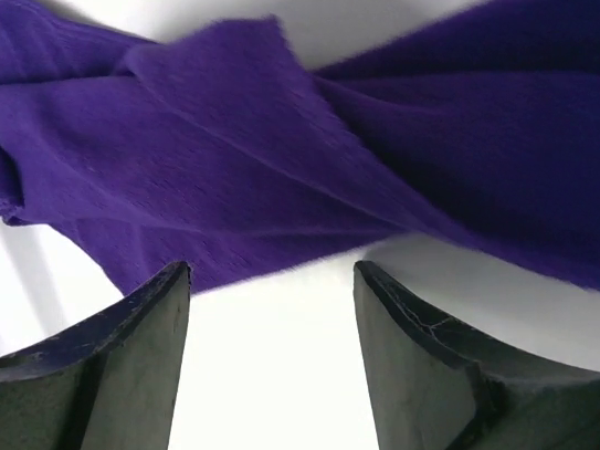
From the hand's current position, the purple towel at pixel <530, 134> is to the right.
